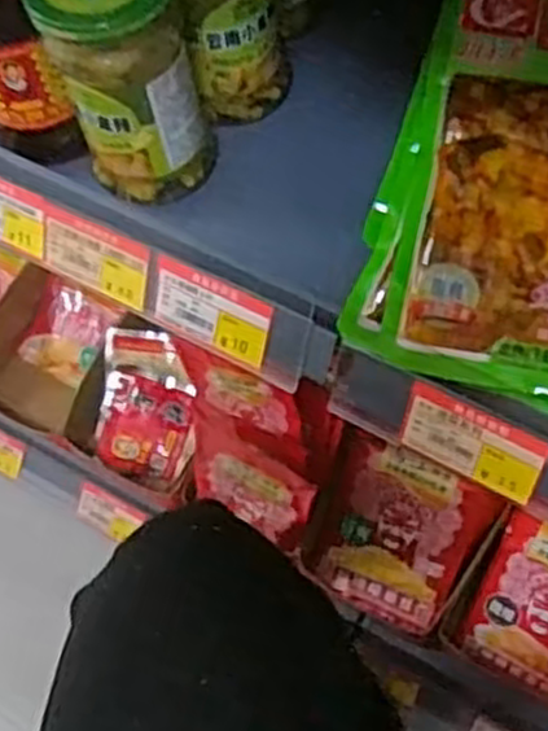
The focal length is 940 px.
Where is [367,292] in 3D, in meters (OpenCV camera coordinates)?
(0.045, -0.034, 0.445)

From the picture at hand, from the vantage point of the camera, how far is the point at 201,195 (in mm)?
510

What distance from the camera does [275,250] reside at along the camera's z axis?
1.708 feet

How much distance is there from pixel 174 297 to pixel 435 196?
146mm

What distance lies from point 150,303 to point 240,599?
6.42 inches

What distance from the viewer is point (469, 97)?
42.9cm

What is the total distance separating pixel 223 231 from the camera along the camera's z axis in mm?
510

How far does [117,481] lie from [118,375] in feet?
0.30

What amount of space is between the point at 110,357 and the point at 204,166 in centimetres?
35.7

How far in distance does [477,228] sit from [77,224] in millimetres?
214

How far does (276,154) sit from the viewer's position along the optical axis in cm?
52.7

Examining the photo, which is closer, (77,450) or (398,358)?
(398,358)

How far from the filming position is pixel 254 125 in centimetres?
52.3

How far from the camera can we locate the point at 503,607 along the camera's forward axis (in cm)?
67.3

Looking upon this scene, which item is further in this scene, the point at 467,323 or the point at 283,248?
the point at 283,248

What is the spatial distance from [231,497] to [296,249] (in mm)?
250

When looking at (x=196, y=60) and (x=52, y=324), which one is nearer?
(x=196, y=60)

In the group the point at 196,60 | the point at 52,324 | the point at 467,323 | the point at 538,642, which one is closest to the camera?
the point at 467,323

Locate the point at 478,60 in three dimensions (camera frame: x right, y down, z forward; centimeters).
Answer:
(9.4, -13.8, 43.2)

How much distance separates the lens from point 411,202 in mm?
434

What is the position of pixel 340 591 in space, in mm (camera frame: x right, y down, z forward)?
(53, 182, 738)

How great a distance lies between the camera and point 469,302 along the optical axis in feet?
1.34

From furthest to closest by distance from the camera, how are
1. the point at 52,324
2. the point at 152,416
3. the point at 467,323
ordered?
the point at 52,324 > the point at 152,416 > the point at 467,323
